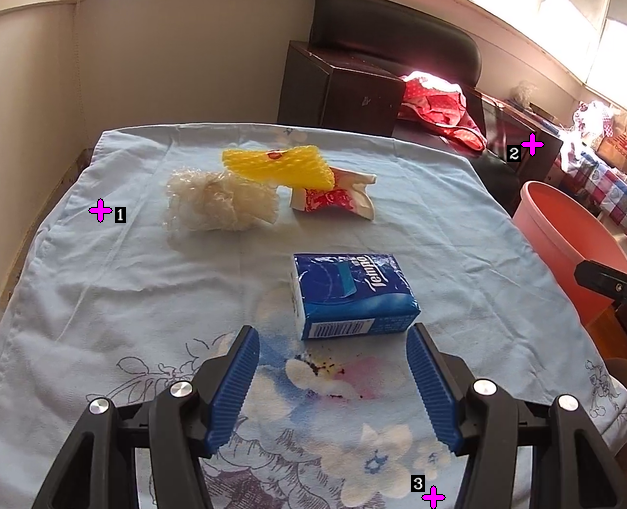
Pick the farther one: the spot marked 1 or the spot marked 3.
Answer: the spot marked 1
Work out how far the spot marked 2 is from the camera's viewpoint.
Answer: around 29.9 in
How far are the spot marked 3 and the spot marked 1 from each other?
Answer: around 13.0 in
